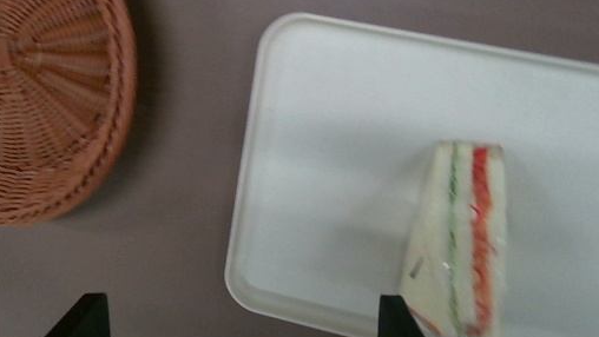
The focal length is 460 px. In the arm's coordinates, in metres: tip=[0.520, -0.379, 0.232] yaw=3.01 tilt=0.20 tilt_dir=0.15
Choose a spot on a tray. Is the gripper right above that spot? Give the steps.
Tray: pixel (326, 125)
Going straight down, the gripper lands at: (318, 156)
Gap right in the image ≈ 0.006 m
Gap up in the image ≈ 0.027 m
Image right, in the arm's axes = (cos(yaw), sin(yaw)) = (cos(3.01), sin(3.01)) = (-0.991, 0.131)
Image up, in the arm's axes = (-sin(yaw), cos(yaw)) = (-0.131, -0.991)
Move = gap right × image right + gap up × image up = 0.006 × (-0.991, 0.131) + 0.027 × (-0.131, -0.991) = (-0.009, -0.026) m
New position = tip + move = (0.520, -0.379) + (-0.009, -0.026) = (0.511, -0.405) m
Distance to move = √((-0.009)² + (-0.026)²) = 0.028 m
Lined up (within 0.02 m)? 0.028 ≥ 0.02, so no
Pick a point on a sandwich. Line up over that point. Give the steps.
Sandwich: pixel (458, 239)
Going straight down, the gripper lands at: (318, 156)
Gap right in the image ≈ 0.114 m
Gap up in the image ≈ -0.064 m
Image right, in the arm's axes = (cos(yaw), sin(yaw)) = (cos(3.01), sin(3.01)) = (-0.991, 0.131)
Image up, in the arm's axes = (-sin(yaw), cos(yaw)) = (-0.131, -0.991)
Move = gap right × image right + gap up × image up = 0.114 × (-0.991, 0.131) + (-0.064) × (-0.131, -0.991) = (-0.105, 0.078) m
New position = tip + move = (0.520, -0.379) + (-0.105, 0.078) = (0.415, -0.301) m
Distance to move = √((-0.105)² + 0.078²) = 0.131 m
Lined up already (within 0.02 m)? 0.131 ≥ 0.02, so no
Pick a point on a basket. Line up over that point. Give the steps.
Basket: pixel (2, 54)
Going straight down, the gripper lands at: (318, 156)
Gap right in the image ≈ -0.279 m
Gap up in the image ≈ 0.087 m
Image right, in the arm's axes = (cos(yaw), sin(yaw)) = (cos(3.01), sin(3.01)) = (-0.991, 0.131)
Image up, in the arm's axes = (-sin(yaw), cos(yaw)) = (-0.131, -0.991)
Move = gap right × image right + gap up × image up = -0.279 × (-0.991, 0.131) + 0.087 × (-0.131, -0.991) = (0.265, -0.123) m
New position = tip + move = (0.520, -0.379) + (0.265, -0.123) = (0.785, -0.502) m
Distance to move = √(0.265² + (-0.123)²) = 0.292 m
Lined up already (within 0.02 m)? 0.292 ≥ 0.02, so no
